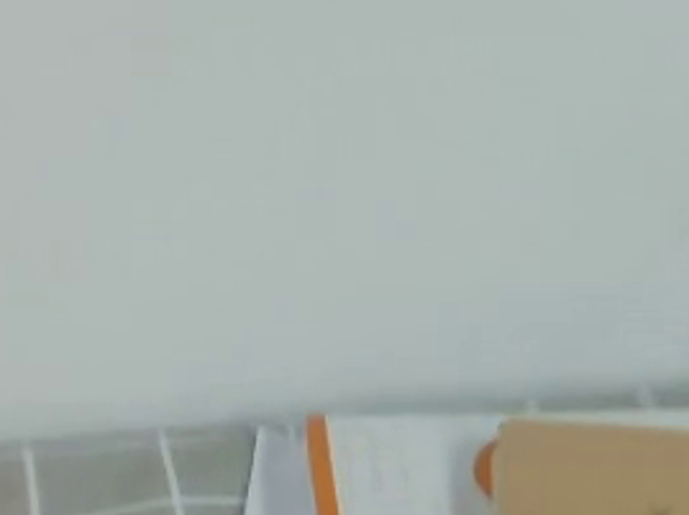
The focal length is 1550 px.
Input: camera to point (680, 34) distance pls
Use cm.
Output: The depth is 56.3 centimetres.
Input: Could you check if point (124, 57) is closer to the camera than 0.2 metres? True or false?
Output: false
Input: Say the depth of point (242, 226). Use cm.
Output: It's roughly 57.1 centimetres from the lens.
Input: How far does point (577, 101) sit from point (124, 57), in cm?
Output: My estimate is 16.4 centimetres.
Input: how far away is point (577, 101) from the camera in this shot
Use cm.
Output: About 57.0 centimetres.
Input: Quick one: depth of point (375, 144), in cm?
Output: About 56.3 centimetres from the camera.
